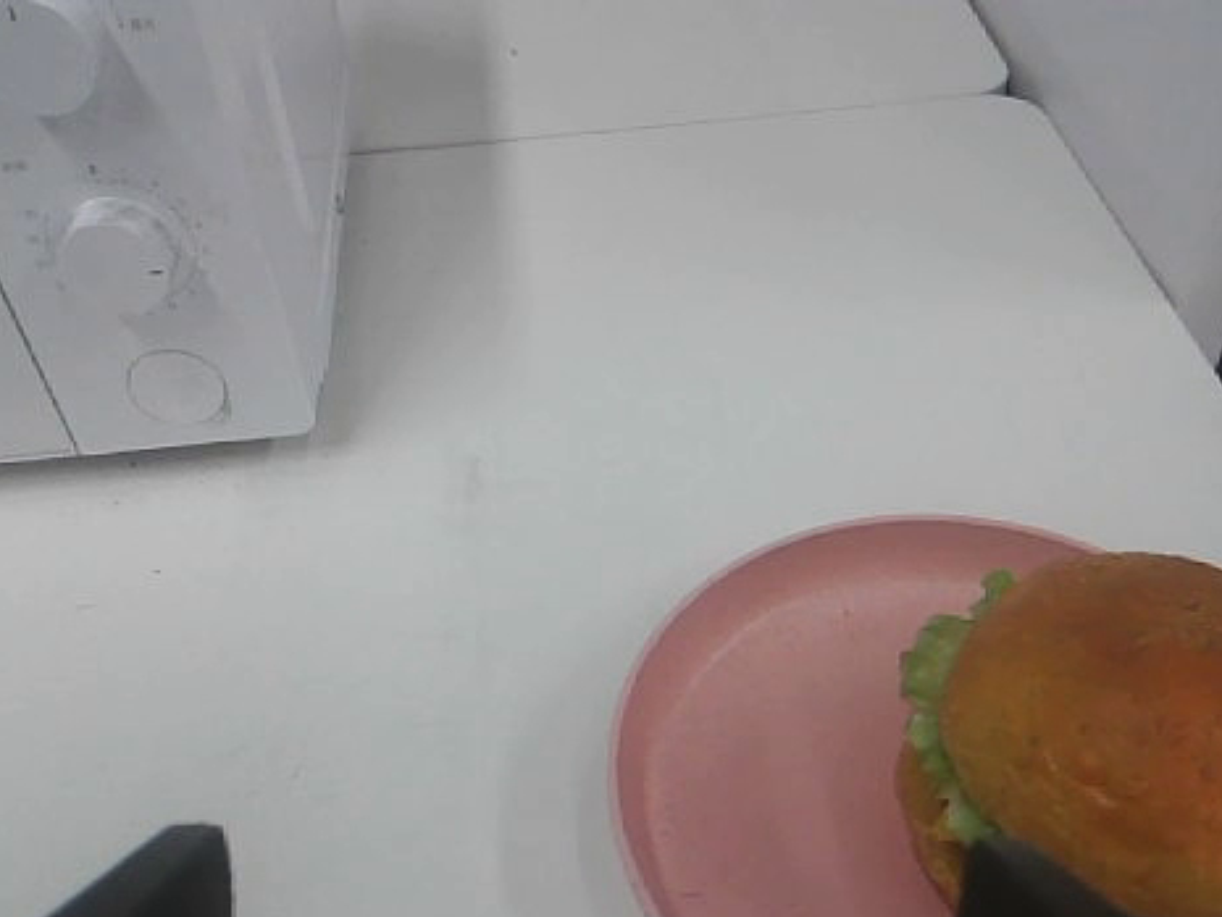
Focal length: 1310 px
[request] I need the round button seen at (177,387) at the glossy round pink plate seen at (779,881). Do I move it left or right in the picture? Return JSON.
[reply] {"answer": "right"}
[request] Relative to the round button, is the burger up or down in the image? Return JSON.
[reply] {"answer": "down"}
[request] Looking at the gripper camera image, is the round button narrower than 1.5 cm? Return JSON.
[reply] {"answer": false}
[request] Which way must the burger move to be centred horizontally in the photo, right or left? Return JSON.
[reply] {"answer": "left"}
